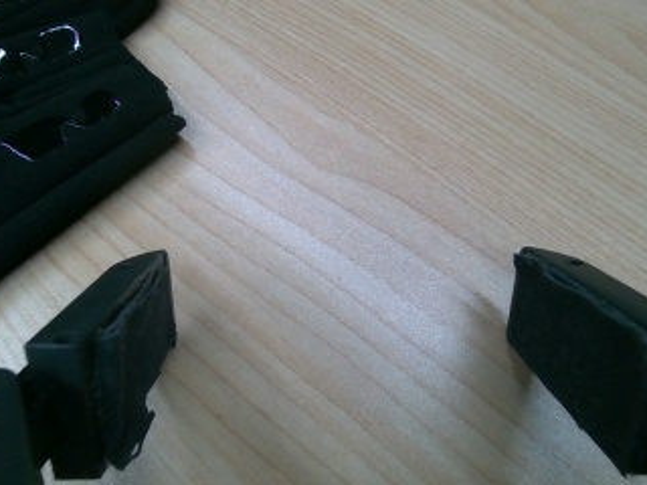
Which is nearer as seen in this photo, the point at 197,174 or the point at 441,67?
the point at 197,174

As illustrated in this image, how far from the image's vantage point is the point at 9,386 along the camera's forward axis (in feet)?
0.176

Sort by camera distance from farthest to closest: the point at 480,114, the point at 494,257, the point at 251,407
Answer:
the point at 480,114 → the point at 494,257 → the point at 251,407

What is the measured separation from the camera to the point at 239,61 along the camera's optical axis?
145mm

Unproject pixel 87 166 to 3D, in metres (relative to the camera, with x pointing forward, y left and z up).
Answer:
(0.114, 0.063, 0.020)

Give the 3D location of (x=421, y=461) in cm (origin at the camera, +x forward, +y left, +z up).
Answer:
(9.4, -2.1, -4.7)

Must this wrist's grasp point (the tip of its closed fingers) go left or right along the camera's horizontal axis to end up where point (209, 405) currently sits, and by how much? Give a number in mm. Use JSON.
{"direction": "left", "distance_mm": 29}

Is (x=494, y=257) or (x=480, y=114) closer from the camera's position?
(x=494, y=257)

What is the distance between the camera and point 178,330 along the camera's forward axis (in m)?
0.103

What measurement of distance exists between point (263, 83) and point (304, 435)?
10.5cm

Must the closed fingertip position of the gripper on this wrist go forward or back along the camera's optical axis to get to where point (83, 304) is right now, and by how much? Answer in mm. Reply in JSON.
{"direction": "back", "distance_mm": 47}

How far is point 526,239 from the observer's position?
0.121m

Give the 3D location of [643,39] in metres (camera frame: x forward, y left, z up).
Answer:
(0.161, -0.114, 0.072)

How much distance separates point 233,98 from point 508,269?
0.095m

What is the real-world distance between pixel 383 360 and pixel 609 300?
5.0cm

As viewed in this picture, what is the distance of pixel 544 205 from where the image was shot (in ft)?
0.415

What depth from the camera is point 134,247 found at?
0.112m

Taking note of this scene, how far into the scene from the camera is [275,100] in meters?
0.138

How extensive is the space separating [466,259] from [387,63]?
7.3 centimetres

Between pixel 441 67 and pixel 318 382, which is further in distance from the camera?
pixel 441 67

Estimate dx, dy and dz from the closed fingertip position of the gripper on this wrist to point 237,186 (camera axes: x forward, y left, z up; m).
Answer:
(0.010, 0.028, 0.022)

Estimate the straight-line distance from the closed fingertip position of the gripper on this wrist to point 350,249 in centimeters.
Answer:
0.7

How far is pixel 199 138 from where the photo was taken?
0.129m

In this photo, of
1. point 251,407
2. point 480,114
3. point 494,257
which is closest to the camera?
point 251,407

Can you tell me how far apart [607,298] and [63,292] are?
0.113 m

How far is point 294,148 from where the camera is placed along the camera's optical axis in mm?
130
